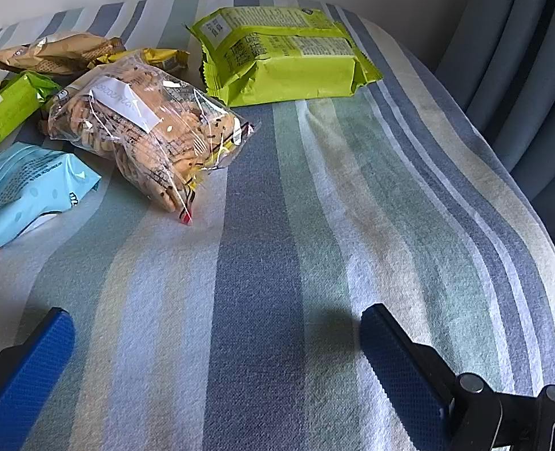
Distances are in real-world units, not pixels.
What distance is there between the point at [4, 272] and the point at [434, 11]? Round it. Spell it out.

Twenty-three inches.

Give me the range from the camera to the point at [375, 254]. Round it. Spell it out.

Five inches.

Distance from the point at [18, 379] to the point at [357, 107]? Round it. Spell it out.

Eleven inches.

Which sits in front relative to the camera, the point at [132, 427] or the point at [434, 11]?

The point at [132, 427].

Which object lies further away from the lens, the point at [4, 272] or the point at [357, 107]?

The point at [357, 107].

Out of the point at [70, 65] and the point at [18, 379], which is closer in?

The point at [18, 379].

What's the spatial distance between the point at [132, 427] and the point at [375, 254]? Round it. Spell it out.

Four inches.

